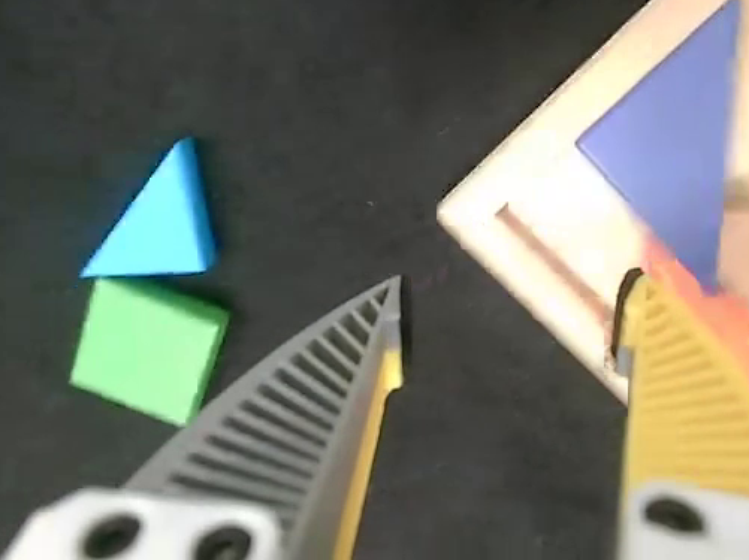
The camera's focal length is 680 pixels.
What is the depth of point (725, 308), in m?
0.163
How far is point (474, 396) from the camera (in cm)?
18.9
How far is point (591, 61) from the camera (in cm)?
14.9
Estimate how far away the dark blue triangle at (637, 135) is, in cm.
15.3
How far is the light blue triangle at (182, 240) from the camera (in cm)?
16.5
